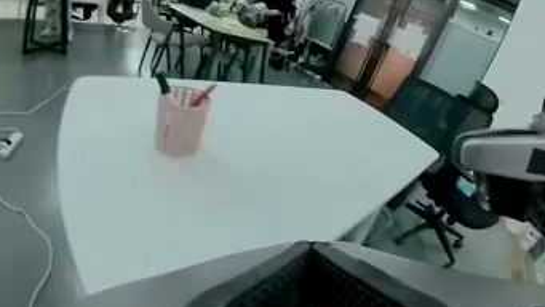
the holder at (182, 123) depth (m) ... 0.368
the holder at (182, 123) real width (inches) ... 3.1
